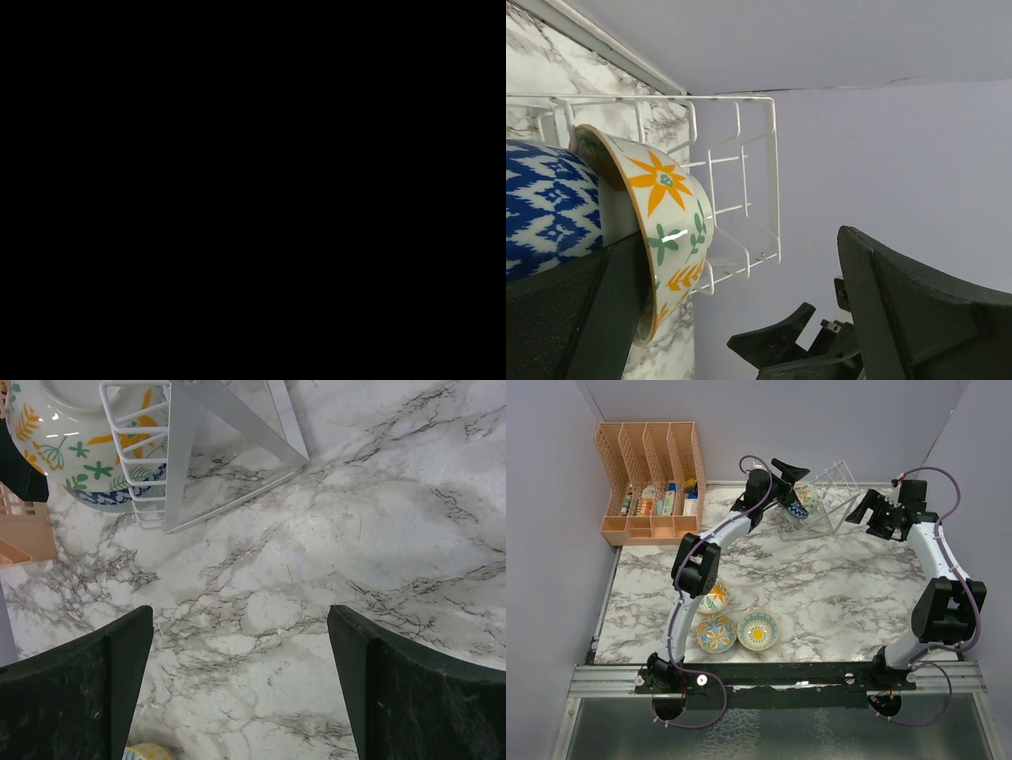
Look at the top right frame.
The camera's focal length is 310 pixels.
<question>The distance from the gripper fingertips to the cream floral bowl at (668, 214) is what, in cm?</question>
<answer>The gap is 3.7 centimetres.</answer>
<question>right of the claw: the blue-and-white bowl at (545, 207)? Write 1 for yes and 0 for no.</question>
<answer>0</answer>
